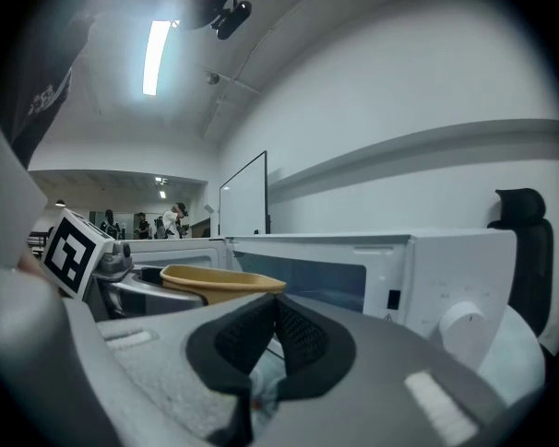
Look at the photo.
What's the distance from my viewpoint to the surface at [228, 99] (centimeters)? Approximately 170 cm
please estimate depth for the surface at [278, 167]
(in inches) Approximately 50 in
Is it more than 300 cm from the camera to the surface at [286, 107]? No
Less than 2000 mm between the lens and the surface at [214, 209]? No
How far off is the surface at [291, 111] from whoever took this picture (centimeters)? Approximately 114 cm
